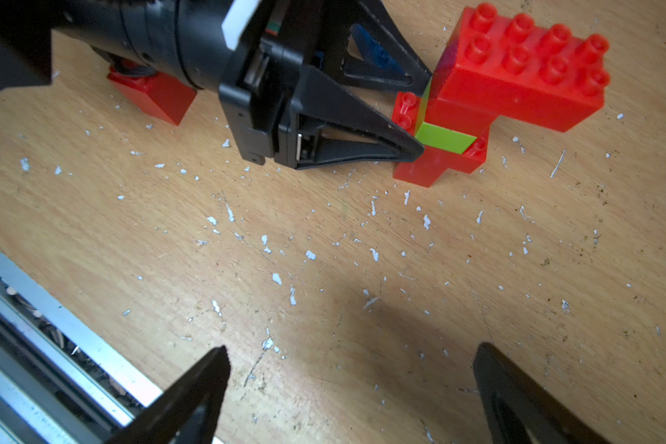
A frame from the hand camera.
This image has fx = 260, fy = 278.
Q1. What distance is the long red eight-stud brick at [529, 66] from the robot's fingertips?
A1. about 5.2 inches

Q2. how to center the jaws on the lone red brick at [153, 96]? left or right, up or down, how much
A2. left by 5.6 inches, then up by 3.0 inches

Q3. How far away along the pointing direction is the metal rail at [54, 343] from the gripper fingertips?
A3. about 2.6 inches

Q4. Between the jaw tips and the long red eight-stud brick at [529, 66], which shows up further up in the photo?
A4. the long red eight-stud brick at [529, 66]

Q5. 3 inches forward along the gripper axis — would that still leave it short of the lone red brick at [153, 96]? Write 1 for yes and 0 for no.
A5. 1

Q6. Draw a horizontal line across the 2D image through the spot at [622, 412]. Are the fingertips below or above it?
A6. above

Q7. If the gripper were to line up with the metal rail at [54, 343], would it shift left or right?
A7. left

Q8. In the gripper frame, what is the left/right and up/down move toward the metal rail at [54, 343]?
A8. left by 8.6 inches, then down by 3.1 inches

